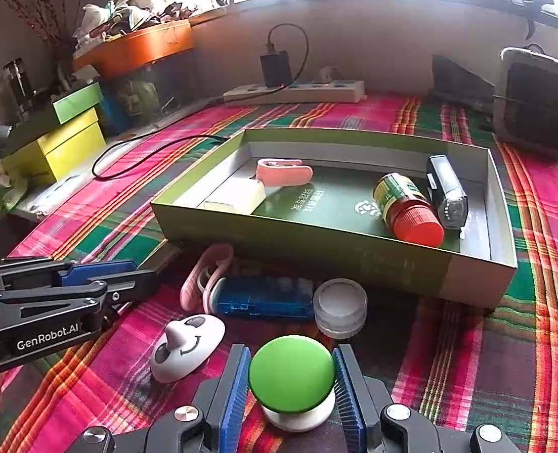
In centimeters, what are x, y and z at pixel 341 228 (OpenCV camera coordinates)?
(4.3, 0.1, 21.5)

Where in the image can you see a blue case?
[262,297]

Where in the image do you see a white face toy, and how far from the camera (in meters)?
(186, 347), 0.133 meters

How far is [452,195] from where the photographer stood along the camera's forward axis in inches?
7.28

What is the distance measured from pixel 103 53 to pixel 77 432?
682 mm

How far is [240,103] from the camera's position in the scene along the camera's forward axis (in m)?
0.558

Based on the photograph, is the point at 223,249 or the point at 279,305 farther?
the point at 223,249

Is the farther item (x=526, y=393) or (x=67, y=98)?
(x=67, y=98)

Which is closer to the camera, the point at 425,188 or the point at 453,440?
the point at 453,440

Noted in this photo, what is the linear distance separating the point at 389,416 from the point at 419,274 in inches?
3.88

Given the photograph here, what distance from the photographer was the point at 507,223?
0.486 feet

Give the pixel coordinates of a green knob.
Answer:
(291, 374)

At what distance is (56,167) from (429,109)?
0.641 meters

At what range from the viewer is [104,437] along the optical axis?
0.057 m

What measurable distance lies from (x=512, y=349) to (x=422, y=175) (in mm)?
172

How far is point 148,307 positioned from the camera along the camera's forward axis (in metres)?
0.187

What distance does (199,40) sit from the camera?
627 millimetres

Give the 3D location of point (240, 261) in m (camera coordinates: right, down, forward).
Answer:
(-0.024, 0.022, 0.195)

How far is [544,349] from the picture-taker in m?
0.114

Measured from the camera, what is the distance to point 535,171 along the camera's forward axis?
256 millimetres

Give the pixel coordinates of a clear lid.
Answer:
(339,308)

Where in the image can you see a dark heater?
(535, 101)
